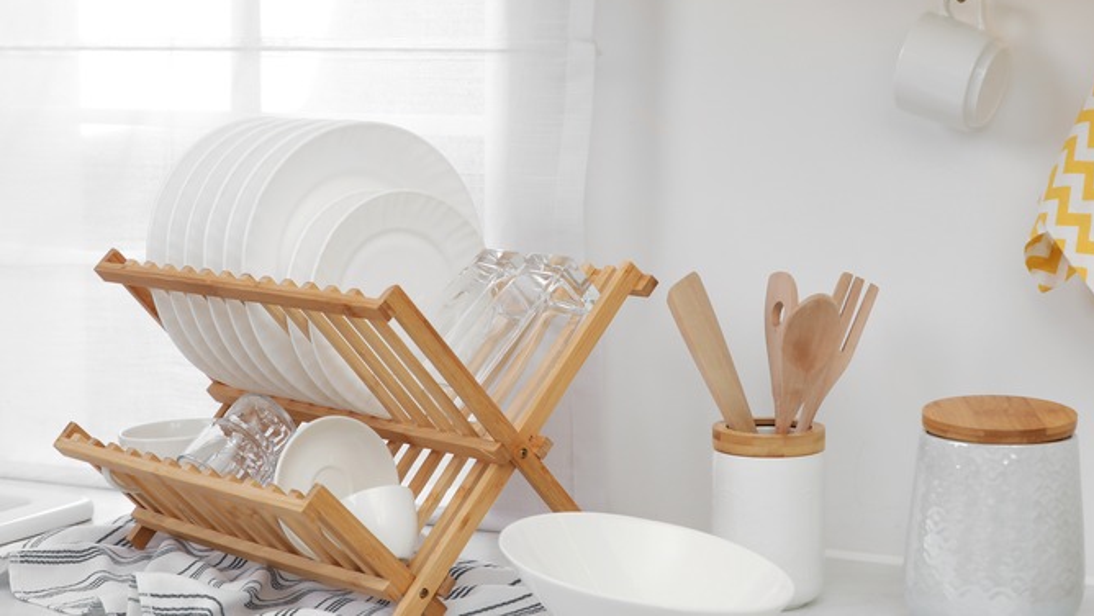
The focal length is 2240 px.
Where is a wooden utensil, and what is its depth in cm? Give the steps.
Pixel: (709, 349)
Opposite edges: (680, 280), (747, 431)
Apparent size = √((747 - 680)² + (431 - 280)²) = 165 px
Physical size ≈ 13.5 cm
Distance = focal length · physical size / apparent size = 2240 · 13.5 / 165 = 183.3 cm
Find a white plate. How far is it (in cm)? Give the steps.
Pixel: (313, 192)
Opposite edges: (231, 303), (411, 133)
Apparent size = √((411 - 231)² + (303 - 133)²) = 248 px
Physical size ≈ 20.5 cm
Distance = focal length · physical size / apparent size = 2240 · 20.5 / 248 = 185.2 cm
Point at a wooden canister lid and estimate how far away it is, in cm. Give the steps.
Pixel: (999, 420)
Opposite edges: (922, 416), (1076, 421)
Apparent size = √((1076 - 922)² + (421 - 416)²) = 154 px
Physical size ≈ 11.9 cm
Distance = focal length · physical size / apparent size = 2240 · 11.9 / 154 = 173.1 cm
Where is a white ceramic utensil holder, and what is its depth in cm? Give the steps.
Pixel: (773, 498)
Opposite edges: (755, 420), (808, 602)
Apparent size = √((808 - 755)² + (602 - 420)²) = 190 px
Physical size ≈ 15.3 cm
Distance = focal length · physical size / apparent size = 2240 · 15.3 / 190 = 180.4 cm
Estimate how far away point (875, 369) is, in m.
1.941
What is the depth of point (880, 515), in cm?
195.5
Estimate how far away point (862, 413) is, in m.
1.948
